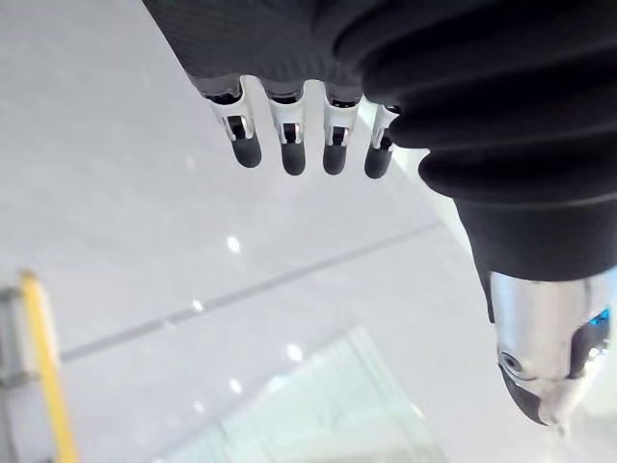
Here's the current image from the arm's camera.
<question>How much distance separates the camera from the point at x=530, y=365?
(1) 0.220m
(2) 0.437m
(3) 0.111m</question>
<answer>3</answer>
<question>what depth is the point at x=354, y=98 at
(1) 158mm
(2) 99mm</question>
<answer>1</answer>
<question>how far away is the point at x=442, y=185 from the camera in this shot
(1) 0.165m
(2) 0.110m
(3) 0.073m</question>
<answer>3</answer>
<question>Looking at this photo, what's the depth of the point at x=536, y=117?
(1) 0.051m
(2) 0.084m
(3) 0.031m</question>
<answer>1</answer>
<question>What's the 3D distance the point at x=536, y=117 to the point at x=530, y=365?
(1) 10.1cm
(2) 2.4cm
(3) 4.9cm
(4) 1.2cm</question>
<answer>1</answer>
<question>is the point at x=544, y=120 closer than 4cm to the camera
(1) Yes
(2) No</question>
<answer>2</answer>
